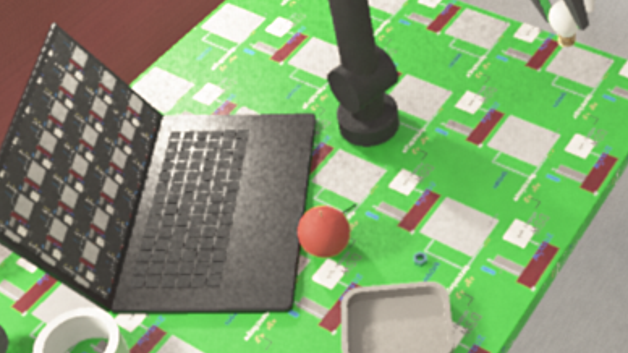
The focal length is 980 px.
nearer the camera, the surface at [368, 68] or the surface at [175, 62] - the surface at [368, 68]
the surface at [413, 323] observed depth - 1.1 m
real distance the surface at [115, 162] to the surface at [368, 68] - 0.4 m
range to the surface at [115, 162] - 1.3 m
